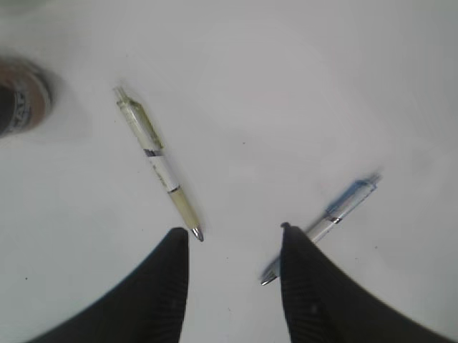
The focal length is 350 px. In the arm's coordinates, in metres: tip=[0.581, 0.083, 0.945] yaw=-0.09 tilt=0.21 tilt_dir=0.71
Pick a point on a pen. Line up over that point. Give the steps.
Pen: pixel (136, 116)
Spot straight below the gripper: (202, 149)
Offset right in the picture ≈ -0.053 m
Offset up in the picture ≈ 0.029 m
Picture right, in the arm's axes = (cos(yaw), sin(yaw)) = (cos(-0.09), sin(-0.09)) = (0.996, -0.090)
Picture up, in the arm's axes = (-sin(yaw), cos(yaw)) = (0.090, 0.996)
Move = offset right × picture right + offset up × picture up = -0.053 × (0.996, -0.090) + 0.029 × (0.090, 0.996) = (-0.050, 0.034) m
Goal = tip + move = (0.581, 0.083) + (-0.050, 0.034) = (0.531, 0.117) m
Length of the move = √((-0.050)² + 0.034²) = 0.060 m
Lined up before the move (within 0.02 m)? 0.060 ≥ 0.02, so no
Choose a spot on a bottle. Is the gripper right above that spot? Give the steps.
Bottle: pixel (24, 87)
Spot straight below the gripper: (202, 149)
Offset right in the picture ≈ -0.115 m
Offset up in the picture ≈ 0.052 m
Picture right, in the arm's axes = (cos(yaw), sin(yaw)) = (cos(-0.09), sin(-0.09)) = (0.996, -0.090)
Picture up, in the arm's axes = (-sin(yaw), cos(yaw)) = (0.090, 0.996)
Move = offset right × picture right + offset up × picture up = -0.115 × (0.996, -0.090) + 0.052 × (0.090, 0.996) = (-0.110, 0.062) m
Goal = tip + move = (0.581, 0.083) + (-0.110, 0.062) = (0.471, 0.145) m
Length of the move = √((-0.110)² + 0.062²) = 0.126 m
Lined up (within 0.02 m)? 0.126 ≥ 0.02, so no
